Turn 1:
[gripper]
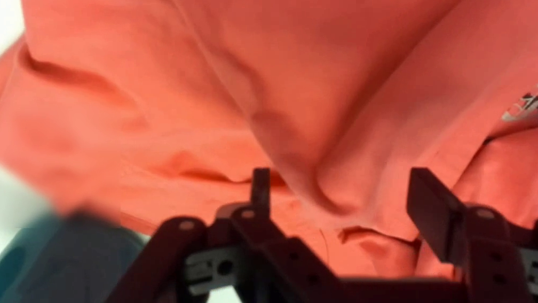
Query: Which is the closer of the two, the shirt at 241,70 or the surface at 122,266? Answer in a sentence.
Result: The shirt at 241,70 is nearer.
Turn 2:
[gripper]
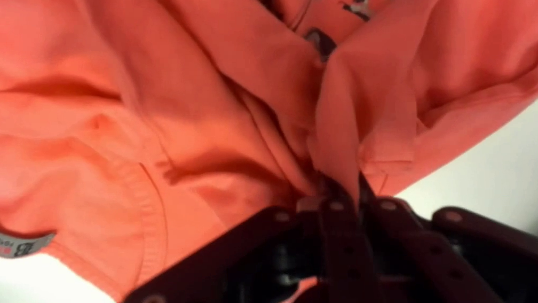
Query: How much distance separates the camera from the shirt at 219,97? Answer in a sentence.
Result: I'd say 16.6 centimeters.
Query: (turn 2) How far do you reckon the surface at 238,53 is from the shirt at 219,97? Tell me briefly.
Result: ~2.0 centimeters
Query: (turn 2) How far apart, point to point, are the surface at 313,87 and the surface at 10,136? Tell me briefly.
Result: ~14.0 centimeters
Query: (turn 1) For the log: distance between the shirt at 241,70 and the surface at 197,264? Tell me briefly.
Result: Estimated: 8.9 centimeters.
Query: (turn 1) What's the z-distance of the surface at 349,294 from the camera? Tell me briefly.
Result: About 8.1 centimeters from the camera.
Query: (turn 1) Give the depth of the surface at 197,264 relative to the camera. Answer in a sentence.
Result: I'd estimate 11.2 centimeters.
